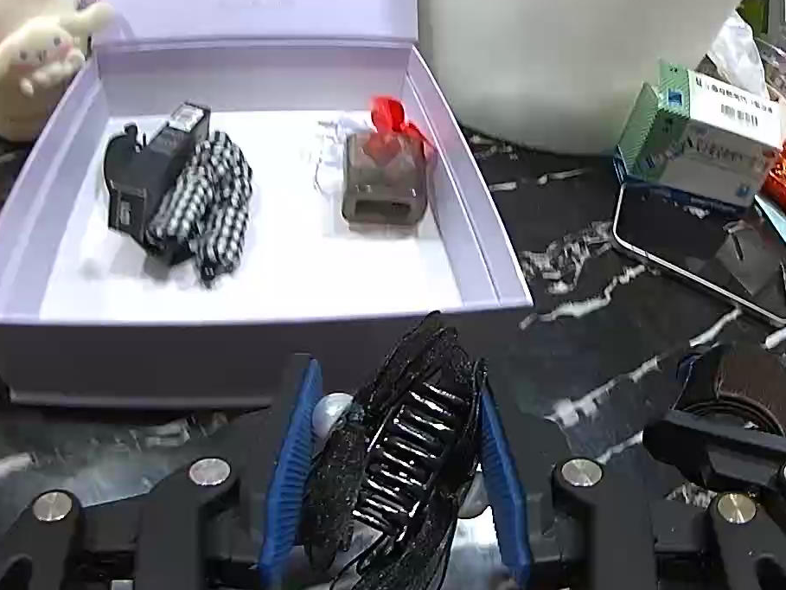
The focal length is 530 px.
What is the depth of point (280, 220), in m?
0.288
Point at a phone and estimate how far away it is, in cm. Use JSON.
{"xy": [702, 246], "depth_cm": 32.2}
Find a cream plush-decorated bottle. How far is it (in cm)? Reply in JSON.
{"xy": [25, 12], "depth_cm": 24.4}
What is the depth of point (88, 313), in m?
0.225
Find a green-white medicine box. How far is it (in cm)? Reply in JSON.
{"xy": [702, 150], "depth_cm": 32.9}
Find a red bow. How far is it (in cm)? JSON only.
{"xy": [387, 116], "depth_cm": 30.0}
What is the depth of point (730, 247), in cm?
32.8
